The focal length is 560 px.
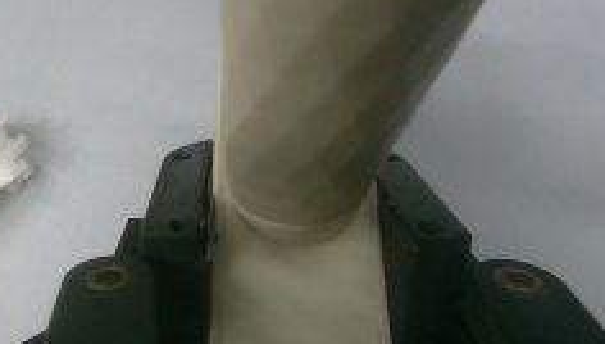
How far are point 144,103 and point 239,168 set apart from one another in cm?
14.0

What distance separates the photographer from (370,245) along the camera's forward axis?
0.088 metres

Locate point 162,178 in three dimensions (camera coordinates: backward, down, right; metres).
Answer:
(-0.093, 0.001, -0.024)

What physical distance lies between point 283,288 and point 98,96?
15.5 centimetres

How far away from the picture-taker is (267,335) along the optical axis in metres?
0.080

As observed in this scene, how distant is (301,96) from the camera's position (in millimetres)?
58

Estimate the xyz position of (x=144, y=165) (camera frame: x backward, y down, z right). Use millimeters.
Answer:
(-194, -2, -56)

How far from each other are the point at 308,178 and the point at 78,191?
0.478ft

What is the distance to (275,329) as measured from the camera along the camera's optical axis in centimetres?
8.0

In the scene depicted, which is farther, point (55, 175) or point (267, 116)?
point (55, 175)

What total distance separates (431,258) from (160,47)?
6.57 inches

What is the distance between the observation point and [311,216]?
0.083 m

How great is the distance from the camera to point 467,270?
0.257 feet

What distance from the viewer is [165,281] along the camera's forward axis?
0.254 feet

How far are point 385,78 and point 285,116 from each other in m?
0.012

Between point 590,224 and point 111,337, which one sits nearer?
point 111,337

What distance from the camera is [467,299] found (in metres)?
0.075

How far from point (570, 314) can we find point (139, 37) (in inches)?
7.55

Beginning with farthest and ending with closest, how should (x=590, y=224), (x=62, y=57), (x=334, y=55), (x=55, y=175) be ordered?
1. (x=62, y=57)
2. (x=55, y=175)
3. (x=590, y=224)
4. (x=334, y=55)

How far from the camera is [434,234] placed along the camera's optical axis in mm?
80

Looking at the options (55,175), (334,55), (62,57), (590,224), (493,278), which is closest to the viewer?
(334,55)

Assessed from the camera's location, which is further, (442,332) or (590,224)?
(590,224)

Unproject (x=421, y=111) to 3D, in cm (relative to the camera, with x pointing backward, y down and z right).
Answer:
(-19.0, -2.0, 3.8)
